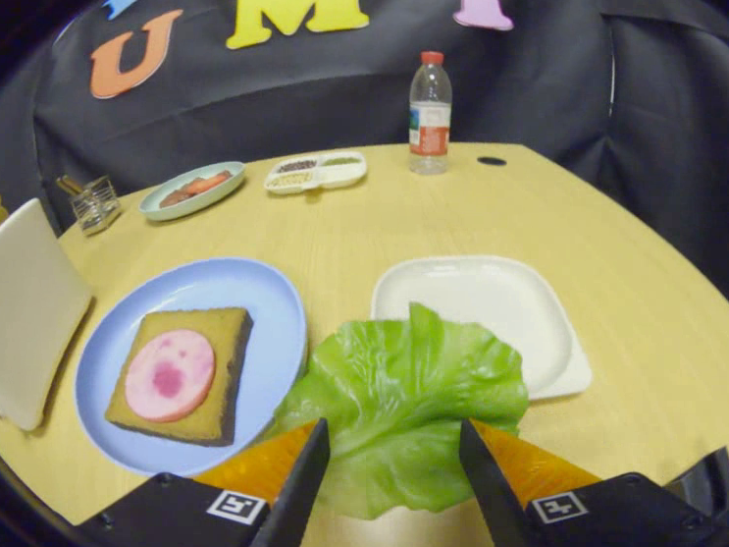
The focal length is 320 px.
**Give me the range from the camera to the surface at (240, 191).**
I'd say 50.6 cm.

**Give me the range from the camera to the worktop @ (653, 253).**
I'd say 26.5 cm.

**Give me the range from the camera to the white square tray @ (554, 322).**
I'd say 19.5 cm.

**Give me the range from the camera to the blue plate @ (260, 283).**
I'd say 24.6 cm.

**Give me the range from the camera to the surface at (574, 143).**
I'd say 69.5 cm.

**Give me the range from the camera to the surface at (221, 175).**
I'd say 52.0 cm.

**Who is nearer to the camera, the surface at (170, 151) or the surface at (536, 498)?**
That would be the surface at (536, 498).

